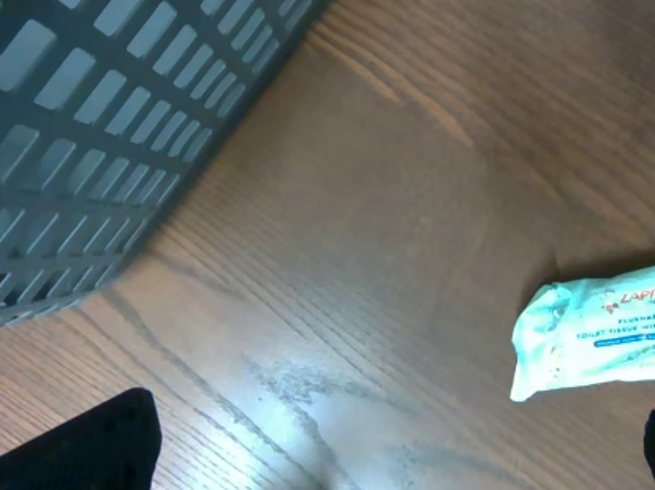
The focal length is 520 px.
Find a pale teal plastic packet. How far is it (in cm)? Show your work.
Location: (605, 329)
Edge pixels: (597, 281), (609, 380)
Apparent size = √((609 − 597)² + (380 − 281)²) = 100 px
Real size ≈ 6.5 cm
Distance from the camera = focal length × real size / apparent size = 520 × 6.5 / 100 = 33.8 cm
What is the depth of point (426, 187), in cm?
37.2
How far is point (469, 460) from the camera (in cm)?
36.2
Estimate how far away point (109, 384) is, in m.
0.377
